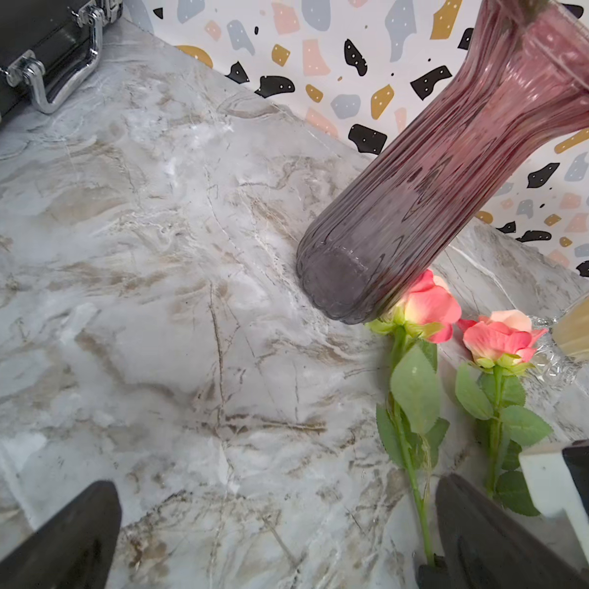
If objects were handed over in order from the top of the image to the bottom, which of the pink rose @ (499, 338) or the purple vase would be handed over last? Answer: the pink rose
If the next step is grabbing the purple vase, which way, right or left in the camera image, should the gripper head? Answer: right
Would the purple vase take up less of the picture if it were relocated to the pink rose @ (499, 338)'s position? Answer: yes
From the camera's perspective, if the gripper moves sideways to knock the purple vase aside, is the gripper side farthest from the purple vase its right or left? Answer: left
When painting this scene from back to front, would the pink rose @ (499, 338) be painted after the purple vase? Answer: no
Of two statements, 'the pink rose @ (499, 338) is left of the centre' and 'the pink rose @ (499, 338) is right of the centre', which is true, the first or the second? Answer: the second
